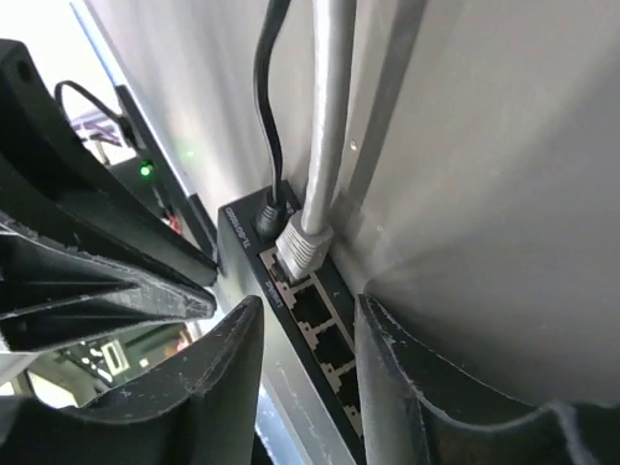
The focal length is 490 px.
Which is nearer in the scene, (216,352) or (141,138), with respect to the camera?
(216,352)

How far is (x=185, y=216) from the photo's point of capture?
40.6 cm

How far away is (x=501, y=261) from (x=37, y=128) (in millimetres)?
165

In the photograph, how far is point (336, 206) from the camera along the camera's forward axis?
13.8 cm

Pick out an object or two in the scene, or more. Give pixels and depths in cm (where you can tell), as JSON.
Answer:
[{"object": "plug", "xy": [300, 242], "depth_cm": 12.9}, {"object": "thin black power lead", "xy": [262, 62], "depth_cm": 9.4}, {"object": "grey cable", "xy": [331, 61]}]

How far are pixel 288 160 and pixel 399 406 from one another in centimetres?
9.9

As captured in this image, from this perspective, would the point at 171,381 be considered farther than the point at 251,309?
No

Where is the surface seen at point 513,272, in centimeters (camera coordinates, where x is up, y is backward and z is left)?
(-0.7, -8.2, -3.5)

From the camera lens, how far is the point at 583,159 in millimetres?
61

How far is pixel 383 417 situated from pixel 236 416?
28 millimetres

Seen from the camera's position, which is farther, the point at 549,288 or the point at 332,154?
the point at 332,154

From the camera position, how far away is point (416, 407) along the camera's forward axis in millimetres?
68

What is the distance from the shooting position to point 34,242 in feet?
0.523

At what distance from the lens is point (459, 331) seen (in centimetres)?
10.7

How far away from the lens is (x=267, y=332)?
0.178 m

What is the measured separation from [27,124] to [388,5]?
145 mm

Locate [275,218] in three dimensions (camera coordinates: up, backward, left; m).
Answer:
(0.004, -0.147, 0.010)

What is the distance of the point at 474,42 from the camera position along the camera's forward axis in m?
0.069
